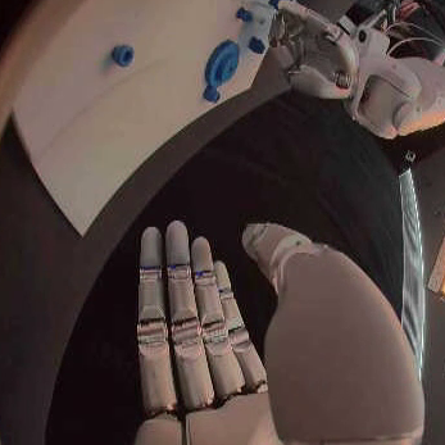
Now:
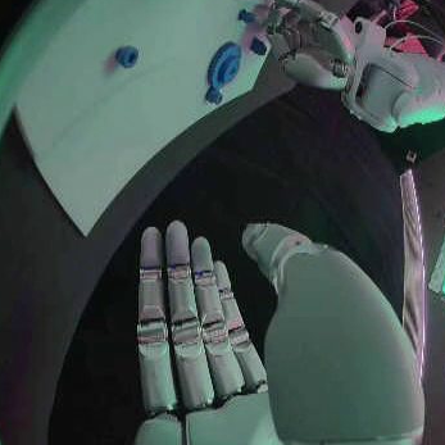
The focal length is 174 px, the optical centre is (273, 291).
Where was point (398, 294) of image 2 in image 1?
[397, 294]
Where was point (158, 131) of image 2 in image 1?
[155, 130]
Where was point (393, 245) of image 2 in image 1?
[392, 245]
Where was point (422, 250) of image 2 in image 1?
[421, 250]
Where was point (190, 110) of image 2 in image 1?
[188, 109]
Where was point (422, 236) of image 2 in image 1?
[421, 235]
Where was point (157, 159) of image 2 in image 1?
[154, 158]
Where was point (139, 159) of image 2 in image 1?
[136, 158]
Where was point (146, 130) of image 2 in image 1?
[144, 128]
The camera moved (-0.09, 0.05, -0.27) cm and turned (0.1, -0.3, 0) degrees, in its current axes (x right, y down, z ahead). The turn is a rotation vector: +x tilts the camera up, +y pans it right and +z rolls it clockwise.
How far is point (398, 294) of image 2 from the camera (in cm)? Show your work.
Same point in image 1: (397, 294)
Lens distortion: too large to triangulate
Depth by eye ≈ 136.5 cm
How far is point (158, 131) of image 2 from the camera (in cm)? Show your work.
Same point in image 1: (155, 130)
Lens distortion: too large to triangulate
Depth by eye ≈ 16.0 cm
